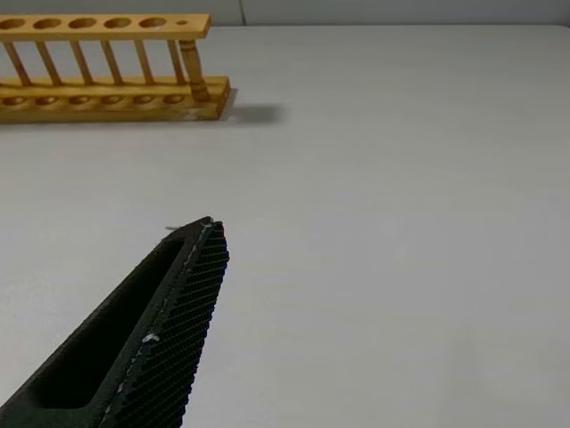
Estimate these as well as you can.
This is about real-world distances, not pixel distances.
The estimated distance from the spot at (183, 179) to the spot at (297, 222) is 11.2cm.
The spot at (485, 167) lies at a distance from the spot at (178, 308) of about 44.0cm.
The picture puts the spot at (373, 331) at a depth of 34.4cm.
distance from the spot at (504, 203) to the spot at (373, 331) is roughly 18.0cm
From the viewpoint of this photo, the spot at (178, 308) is 9.9cm away.
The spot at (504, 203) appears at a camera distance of 44.8cm.
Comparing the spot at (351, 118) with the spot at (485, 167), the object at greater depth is the spot at (351, 118).
